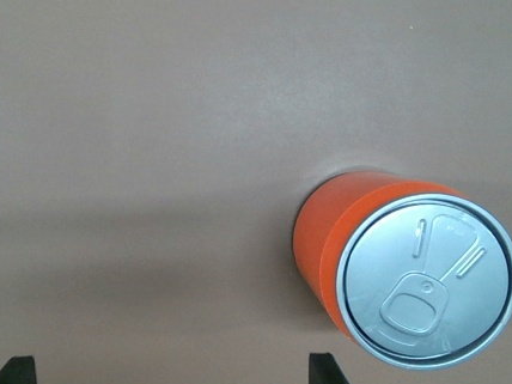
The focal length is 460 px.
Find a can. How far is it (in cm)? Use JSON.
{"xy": [412, 268], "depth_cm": 41.8}
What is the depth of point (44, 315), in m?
0.651
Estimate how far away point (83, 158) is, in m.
0.624
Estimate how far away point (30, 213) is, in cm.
63.6
